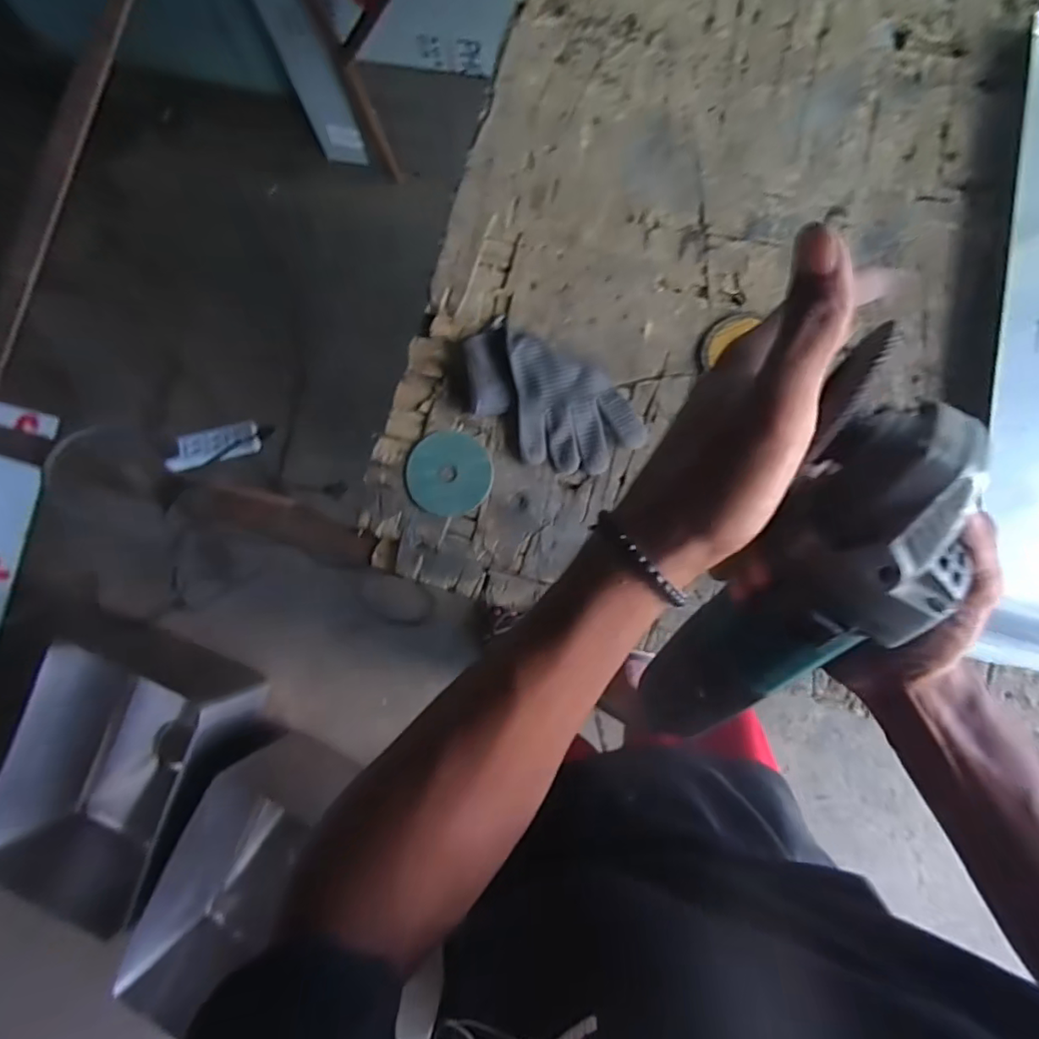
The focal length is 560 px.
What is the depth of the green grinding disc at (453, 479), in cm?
58.4
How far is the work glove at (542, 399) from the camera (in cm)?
57.4
